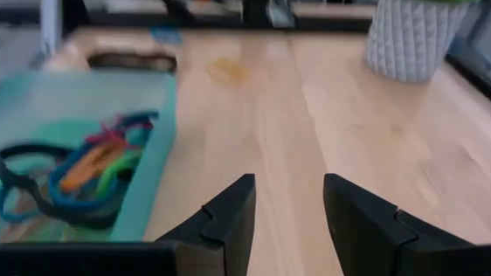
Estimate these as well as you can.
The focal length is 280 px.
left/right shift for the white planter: 0.217 m to the right
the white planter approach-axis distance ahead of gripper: 0.352 m
